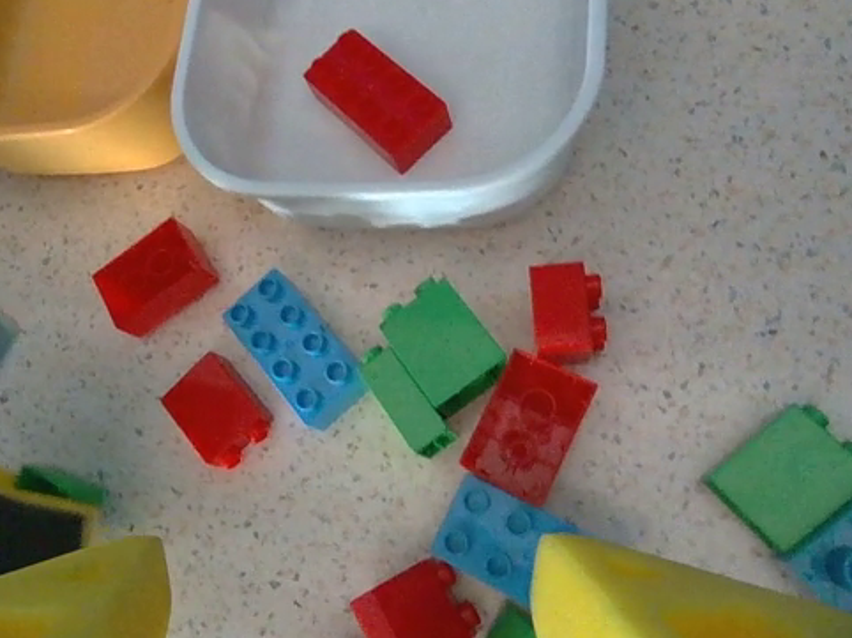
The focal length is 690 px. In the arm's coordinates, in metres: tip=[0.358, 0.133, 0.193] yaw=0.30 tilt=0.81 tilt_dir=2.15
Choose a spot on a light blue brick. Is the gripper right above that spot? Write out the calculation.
Light blue brick: at (849, 561)
Going straight down, the gripper lands at: (479, 549)
Error right in the picture ≈ 0.112 m
Error up in the picture ≈ -0.004 m
Picture right, in the arm's axes = (cos(yaw), sin(yaw)) = (cos(0.30), sin(0.30)) = (0.955, 0.296)
Picture up, in the arm's axes = (-sin(yaw), cos(yaw)) = (-0.296, 0.955)
Move = error right × picture right + error up × picture up = 0.112 × (0.955, 0.296) + (-0.004) × (-0.296, 0.955) = (0.108, 0.029) m
Target = tip + move = (0.358, 0.133) + (0.108, 0.029) = (0.466, 0.162) m
Length of the move = √(0.108² + 0.029²) = 0.112 m
Lined up (within 0.02 m)? 0.112 ≥ 0.02, so no
